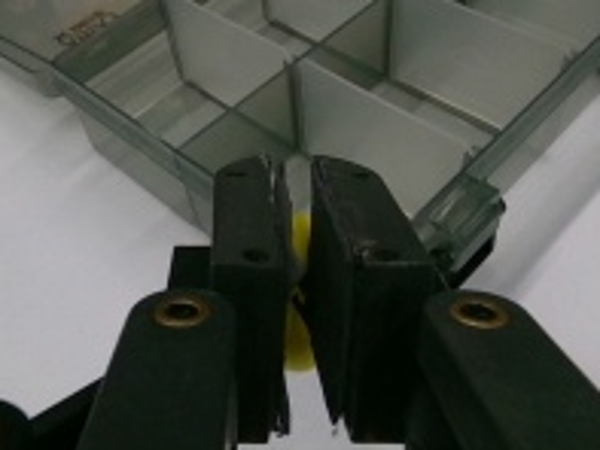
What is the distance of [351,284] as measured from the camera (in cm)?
8.2

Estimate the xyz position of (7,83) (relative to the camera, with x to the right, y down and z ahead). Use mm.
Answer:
(-125, -60, 271)

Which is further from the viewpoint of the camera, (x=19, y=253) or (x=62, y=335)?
(x=19, y=253)

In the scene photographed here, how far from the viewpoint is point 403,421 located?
0.288ft

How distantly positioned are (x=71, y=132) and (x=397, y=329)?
0.199 meters

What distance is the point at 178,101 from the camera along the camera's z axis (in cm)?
25.2

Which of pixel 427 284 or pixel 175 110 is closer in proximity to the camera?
pixel 427 284

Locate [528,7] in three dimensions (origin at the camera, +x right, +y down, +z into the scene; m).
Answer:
(0.083, -0.080, 0.248)

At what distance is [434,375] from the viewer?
75mm

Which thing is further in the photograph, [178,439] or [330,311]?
[330,311]

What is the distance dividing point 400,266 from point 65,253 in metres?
0.160

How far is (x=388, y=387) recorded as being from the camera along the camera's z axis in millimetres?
86

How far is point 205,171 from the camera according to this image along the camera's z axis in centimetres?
17.5

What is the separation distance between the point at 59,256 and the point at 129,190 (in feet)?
0.111

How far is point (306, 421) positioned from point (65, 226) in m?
0.106

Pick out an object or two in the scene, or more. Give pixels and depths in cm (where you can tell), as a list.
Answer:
- box (394, 47): 23.7 cm
- small yellow plug (296, 247)

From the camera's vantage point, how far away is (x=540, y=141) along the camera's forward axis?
211mm

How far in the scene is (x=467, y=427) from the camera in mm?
66
